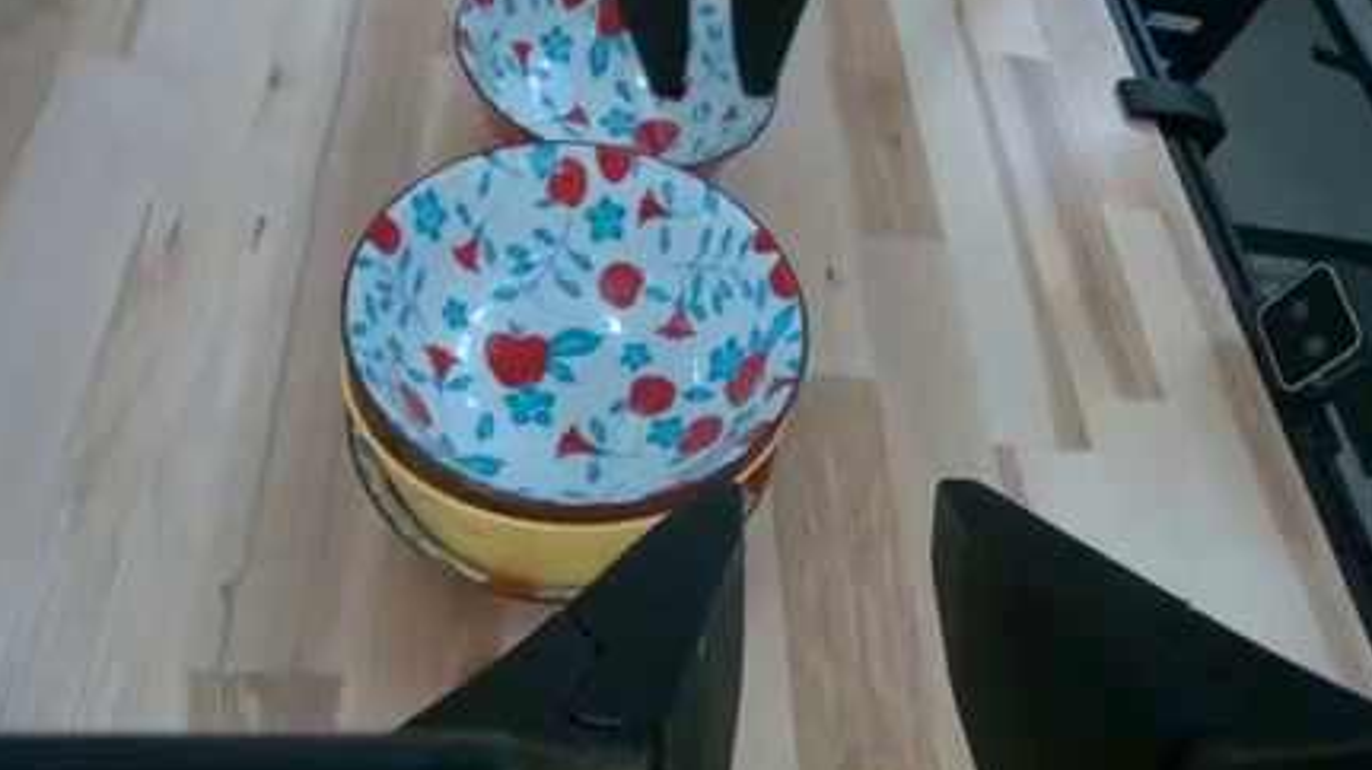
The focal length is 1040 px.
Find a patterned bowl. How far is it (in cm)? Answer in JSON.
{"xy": [574, 310], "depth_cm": 32.0}
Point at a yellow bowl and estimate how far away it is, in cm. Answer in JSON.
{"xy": [533, 552], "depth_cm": 24.3}
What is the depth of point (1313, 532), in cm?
41.0
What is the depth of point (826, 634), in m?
0.334
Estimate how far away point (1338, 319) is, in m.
0.418
